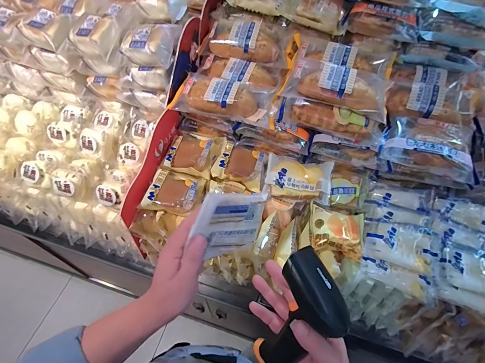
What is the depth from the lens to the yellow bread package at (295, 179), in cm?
58.2
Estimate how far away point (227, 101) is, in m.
0.550
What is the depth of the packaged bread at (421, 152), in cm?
52.9
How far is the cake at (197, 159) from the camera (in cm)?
60.6
